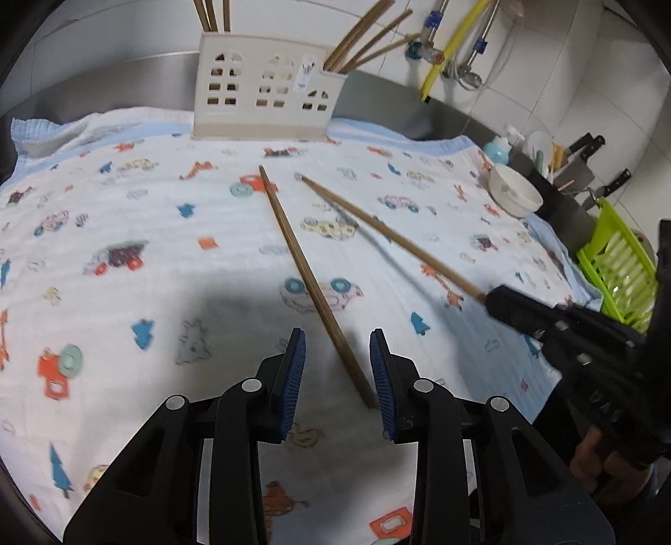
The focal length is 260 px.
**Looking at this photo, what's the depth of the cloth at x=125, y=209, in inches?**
about 6.3 in

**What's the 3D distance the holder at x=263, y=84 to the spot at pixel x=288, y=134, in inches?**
about 3.3 in

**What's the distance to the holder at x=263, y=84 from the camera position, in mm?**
about 237 mm

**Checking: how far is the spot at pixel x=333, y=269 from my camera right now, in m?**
about 0.187 m

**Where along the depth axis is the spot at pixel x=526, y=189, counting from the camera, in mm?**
about 428 mm

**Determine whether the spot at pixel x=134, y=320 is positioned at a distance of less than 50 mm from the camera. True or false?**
false

